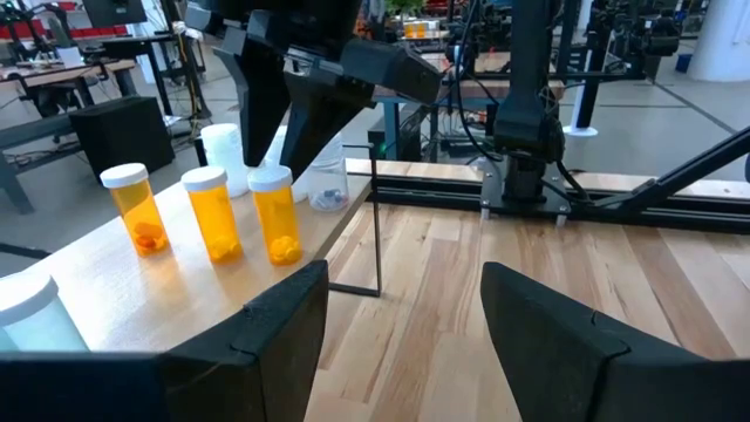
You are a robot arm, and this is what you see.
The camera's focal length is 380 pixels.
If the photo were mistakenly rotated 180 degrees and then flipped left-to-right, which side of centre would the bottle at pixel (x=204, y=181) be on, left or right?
left
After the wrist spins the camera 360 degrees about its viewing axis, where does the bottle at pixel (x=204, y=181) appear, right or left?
left
